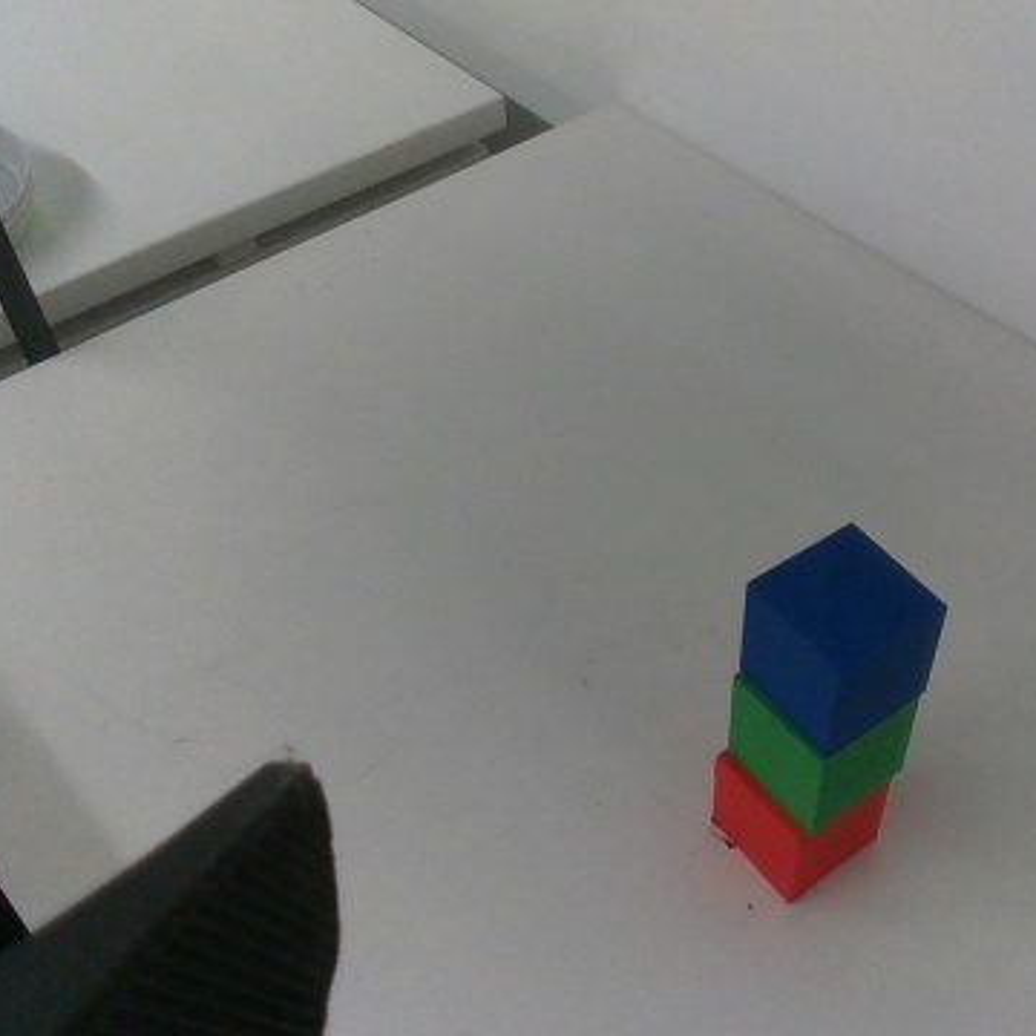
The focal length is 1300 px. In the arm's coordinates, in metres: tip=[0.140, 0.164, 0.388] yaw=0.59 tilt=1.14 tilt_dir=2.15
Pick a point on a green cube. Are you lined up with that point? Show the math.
Green cube: pixel (812, 781)
Where the gripper would land if lowered straight down: below the picture
Offset right in the picture ≈ 0.057 m
Offset up in the picture ≈ 0.204 m
Picture right, in the arm's axes = (cos(yaw), sin(yaw)) = (cos(0.59), sin(0.59)) = (0.831, 0.556)
Picture up, in the arm's axes = (-sin(yaw), cos(yaw)) = (-0.556, 0.831)
Move = offset right · picture right + offset up · picture up = 0.057 · (0.831, 0.556) + 0.204 · (-0.556, 0.831) = (-0.066, 0.201) m
Goal = tip + move = (0.140, 0.164) + (-0.066, 0.201) = (0.074, 0.365) m
Distance to move = √((-0.066)² + 0.201²) = 0.212 m
Lined up (within 0.02 m)? 0.212 ≥ 0.02, so no
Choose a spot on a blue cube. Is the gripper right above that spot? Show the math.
Blue cube: pixel (844, 620)
Where the gripper would land if lowered straight down: below the picture
Offset right in the picture ≈ 0.061 m
Offset up in the picture ≈ 0.220 m
Picture right, in the arm's axes = (cos(yaw), sin(yaw)) = (cos(0.59), sin(0.59)) = (0.831, 0.556)
Picture up, in the arm's axes = (-sin(yaw), cos(yaw)) = (-0.556, 0.831)
Move = offset right · picture right + offset up · picture up = 0.061 · (0.831, 0.556) + 0.220 · (-0.556, 0.831) = (-0.072, 0.217) m
Goal = tip + move = (0.140, 0.164) + (-0.072, 0.217) = (0.068, 0.381) m
Distance to move = √((-0.072)² + 0.217²) = 0.229 m
Lined up (within 0.02 m)? 0.229 ≥ 0.02, so no
